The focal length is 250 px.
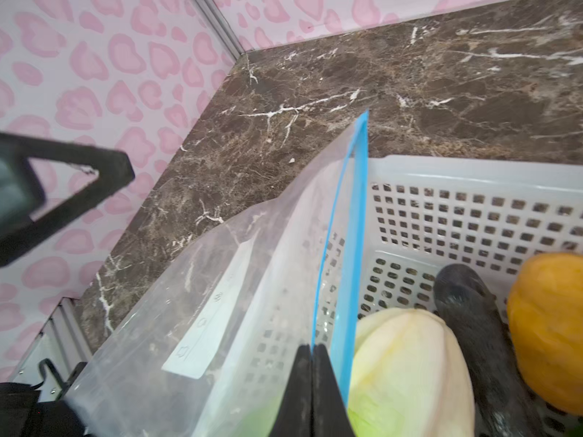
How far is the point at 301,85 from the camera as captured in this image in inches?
18.90

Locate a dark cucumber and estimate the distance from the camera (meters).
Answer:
(470, 313), 0.167 meters

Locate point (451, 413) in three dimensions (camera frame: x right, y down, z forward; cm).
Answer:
(9.0, 10.3, 13.1)

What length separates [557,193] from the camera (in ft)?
0.410

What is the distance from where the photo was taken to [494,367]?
151 mm

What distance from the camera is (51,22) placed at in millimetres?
491

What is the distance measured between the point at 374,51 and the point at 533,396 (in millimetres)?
466

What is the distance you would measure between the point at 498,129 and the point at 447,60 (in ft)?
0.449

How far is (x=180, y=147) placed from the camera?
62.7cm

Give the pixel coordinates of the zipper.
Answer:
(354, 227)

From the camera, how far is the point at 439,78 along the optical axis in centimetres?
32.2

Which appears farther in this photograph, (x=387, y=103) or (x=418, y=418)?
(x=387, y=103)

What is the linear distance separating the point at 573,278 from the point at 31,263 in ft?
2.659

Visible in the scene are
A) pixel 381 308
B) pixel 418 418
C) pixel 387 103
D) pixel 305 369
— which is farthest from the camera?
pixel 387 103

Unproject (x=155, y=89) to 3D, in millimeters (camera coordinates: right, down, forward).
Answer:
(-330, -297, 630)

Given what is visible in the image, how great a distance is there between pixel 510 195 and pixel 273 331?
184 millimetres

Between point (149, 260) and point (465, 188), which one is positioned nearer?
point (465, 188)

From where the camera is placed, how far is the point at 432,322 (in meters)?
0.158

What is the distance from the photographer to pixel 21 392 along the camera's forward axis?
0.327 meters
